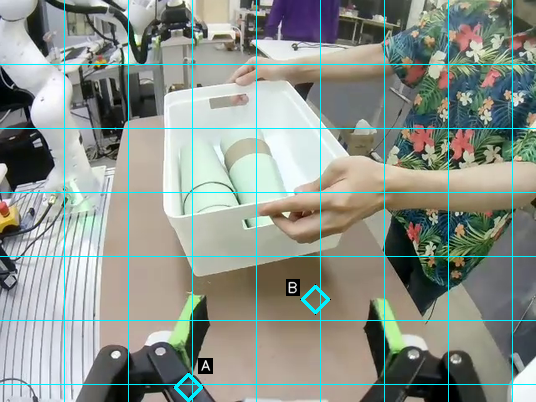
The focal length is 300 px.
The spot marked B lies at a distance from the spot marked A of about 49 centimetres.
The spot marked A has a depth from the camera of 8 centimetres.
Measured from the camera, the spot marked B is 55 centimetres away.
